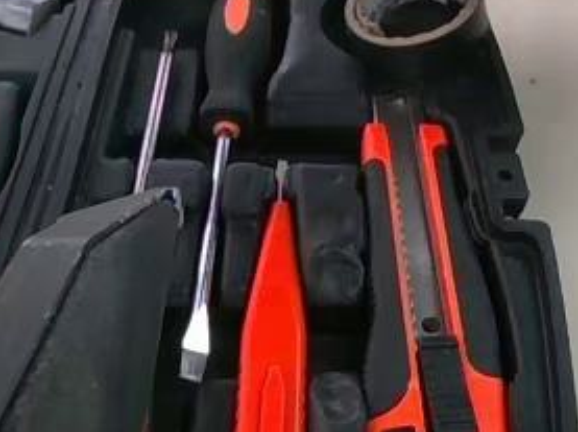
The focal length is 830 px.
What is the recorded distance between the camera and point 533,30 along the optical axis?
345 millimetres

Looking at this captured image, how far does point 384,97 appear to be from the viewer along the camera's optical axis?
28.7cm

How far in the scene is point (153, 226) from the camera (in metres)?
0.096

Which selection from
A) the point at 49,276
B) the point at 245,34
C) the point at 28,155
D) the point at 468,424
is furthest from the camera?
the point at 245,34

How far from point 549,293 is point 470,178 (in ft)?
0.165

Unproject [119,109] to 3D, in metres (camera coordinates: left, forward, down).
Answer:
(0.055, 0.280, -0.035)

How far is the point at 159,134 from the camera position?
277 mm

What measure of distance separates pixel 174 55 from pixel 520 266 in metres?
0.148

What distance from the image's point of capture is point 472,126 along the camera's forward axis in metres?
0.271

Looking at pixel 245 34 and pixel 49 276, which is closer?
pixel 49 276

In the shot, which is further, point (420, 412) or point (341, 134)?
point (341, 134)

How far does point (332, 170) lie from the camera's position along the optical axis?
26.1 centimetres

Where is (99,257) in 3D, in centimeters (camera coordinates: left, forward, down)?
(1.8, 8.1, 0.4)

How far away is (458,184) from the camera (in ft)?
0.855

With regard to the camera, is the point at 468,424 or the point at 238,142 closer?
the point at 468,424

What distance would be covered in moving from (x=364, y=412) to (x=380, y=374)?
11 millimetres

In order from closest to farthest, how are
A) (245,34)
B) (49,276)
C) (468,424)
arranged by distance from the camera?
(49,276) → (468,424) → (245,34)

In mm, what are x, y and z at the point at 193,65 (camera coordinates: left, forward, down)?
(34, 301, -54)

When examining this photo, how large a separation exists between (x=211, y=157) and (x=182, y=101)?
25 millimetres

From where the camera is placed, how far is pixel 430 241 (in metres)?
0.243

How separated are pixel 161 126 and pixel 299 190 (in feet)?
0.183

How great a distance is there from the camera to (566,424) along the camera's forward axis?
0.198m

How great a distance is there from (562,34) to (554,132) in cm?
6.3
